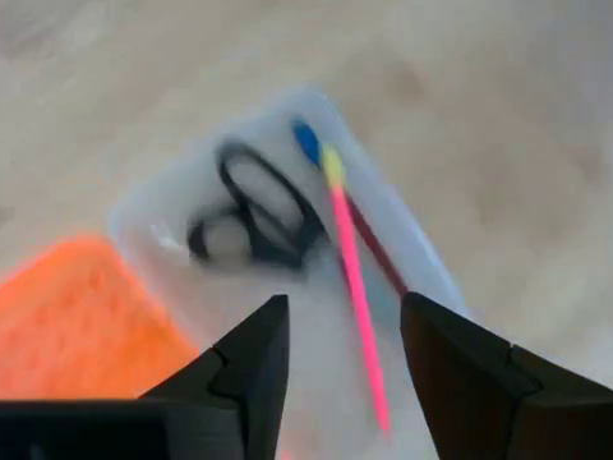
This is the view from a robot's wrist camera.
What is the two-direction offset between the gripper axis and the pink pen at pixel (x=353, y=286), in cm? 1.9 centimeters right, then 6.0 centimeters down
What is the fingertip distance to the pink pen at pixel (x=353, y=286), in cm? About 14.3 centimeters
